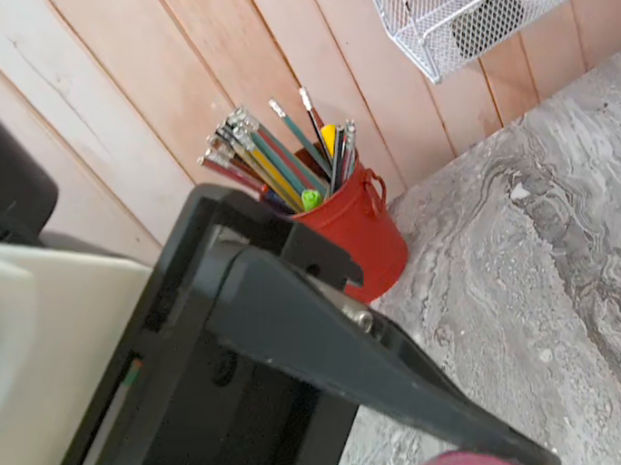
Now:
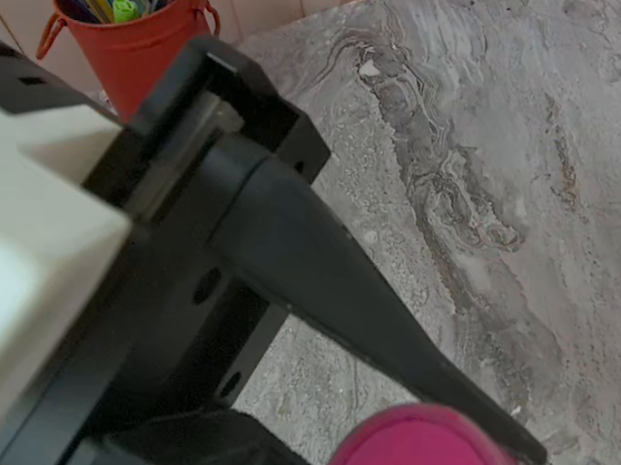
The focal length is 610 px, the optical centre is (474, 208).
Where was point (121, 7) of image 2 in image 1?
[308, 197]
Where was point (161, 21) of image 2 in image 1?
[340, 199]
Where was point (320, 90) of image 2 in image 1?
[478, 222]
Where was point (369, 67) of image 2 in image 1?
[519, 190]
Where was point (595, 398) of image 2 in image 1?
out of view
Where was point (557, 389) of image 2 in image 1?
out of view
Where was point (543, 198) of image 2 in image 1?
out of view
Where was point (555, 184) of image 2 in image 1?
out of view
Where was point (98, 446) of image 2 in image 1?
moved
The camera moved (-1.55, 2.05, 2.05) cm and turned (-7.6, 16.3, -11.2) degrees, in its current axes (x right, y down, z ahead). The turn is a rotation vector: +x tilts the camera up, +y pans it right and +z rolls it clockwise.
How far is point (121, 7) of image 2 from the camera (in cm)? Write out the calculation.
Match in image 1: (308, 197)
Lens distortion: small, but non-square pixels can throw off triangulation
Depth: about 42.8 cm
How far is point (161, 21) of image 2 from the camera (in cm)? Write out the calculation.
Match in image 1: (340, 199)
Lens distortion: small, but non-square pixels can throw off triangulation
Depth: about 43.4 cm
